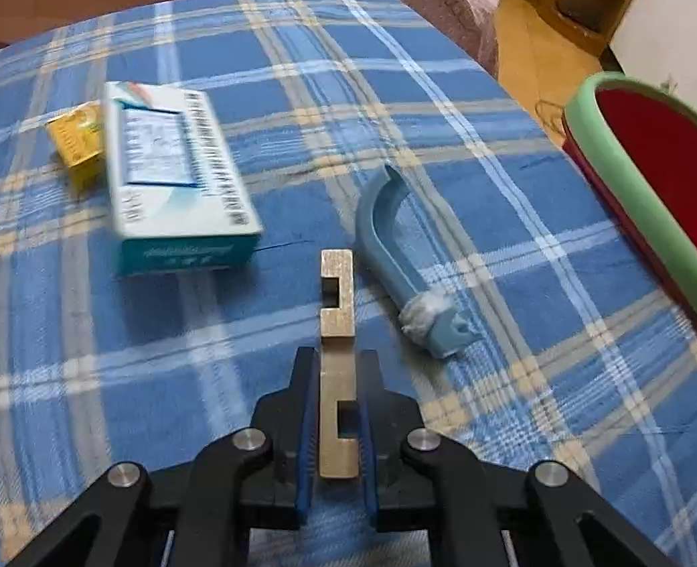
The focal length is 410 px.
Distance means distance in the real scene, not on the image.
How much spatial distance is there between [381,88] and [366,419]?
194 millimetres

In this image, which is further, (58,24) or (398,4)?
(58,24)

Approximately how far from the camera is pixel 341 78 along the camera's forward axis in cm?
21.7

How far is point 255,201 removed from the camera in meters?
0.16

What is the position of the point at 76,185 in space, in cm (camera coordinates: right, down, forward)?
(-11.9, -4.1, 14.7)

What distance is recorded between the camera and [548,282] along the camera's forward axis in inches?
6.54

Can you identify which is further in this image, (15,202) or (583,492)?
(15,202)

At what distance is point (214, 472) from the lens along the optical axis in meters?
0.07

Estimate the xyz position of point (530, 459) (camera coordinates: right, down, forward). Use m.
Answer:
(0.064, 0.063, 0.126)

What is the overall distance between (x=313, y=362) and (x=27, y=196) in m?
0.15

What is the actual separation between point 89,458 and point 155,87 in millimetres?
148

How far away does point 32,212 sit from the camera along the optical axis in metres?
0.14

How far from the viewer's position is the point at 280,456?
0.253 feet

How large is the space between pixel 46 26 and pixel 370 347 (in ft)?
4.27

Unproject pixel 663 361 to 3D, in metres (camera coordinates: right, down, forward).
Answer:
(0.152, 0.041, 0.154)

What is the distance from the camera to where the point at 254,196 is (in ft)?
0.54

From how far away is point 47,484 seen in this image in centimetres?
9.5

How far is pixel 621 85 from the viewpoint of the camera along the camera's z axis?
0.26 meters

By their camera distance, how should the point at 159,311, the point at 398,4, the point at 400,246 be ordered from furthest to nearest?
the point at 398,4, the point at 400,246, the point at 159,311

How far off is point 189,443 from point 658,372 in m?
0.20

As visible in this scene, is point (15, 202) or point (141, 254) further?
point (15, 202)

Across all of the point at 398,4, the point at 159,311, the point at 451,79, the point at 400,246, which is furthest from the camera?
the point at 398,4

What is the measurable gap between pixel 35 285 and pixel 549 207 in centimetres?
23.8
